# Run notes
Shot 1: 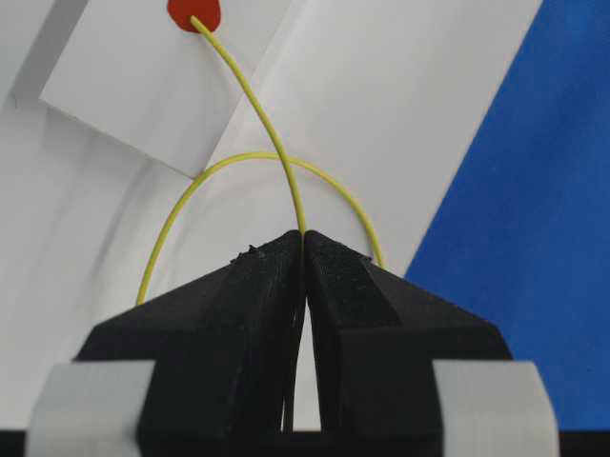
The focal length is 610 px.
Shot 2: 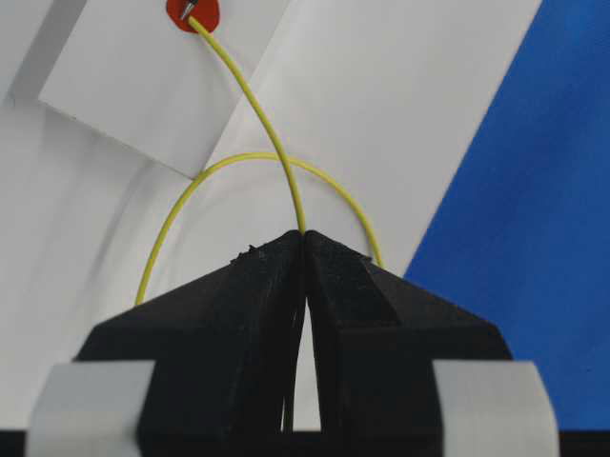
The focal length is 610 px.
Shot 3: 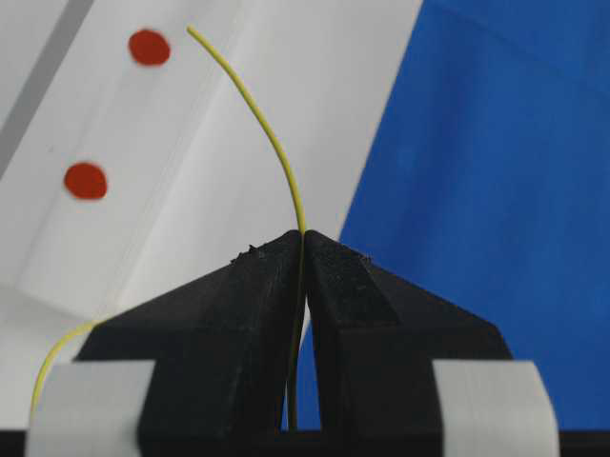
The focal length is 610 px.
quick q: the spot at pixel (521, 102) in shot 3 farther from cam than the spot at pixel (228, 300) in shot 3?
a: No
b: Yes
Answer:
b
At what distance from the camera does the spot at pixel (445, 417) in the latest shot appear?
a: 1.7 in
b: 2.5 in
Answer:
b
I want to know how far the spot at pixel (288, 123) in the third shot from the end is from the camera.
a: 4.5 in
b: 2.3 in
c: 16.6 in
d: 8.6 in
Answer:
d
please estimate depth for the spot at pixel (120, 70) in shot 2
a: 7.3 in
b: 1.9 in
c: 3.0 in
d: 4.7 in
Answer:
a
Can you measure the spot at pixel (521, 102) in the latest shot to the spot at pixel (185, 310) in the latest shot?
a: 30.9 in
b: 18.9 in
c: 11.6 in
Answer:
c
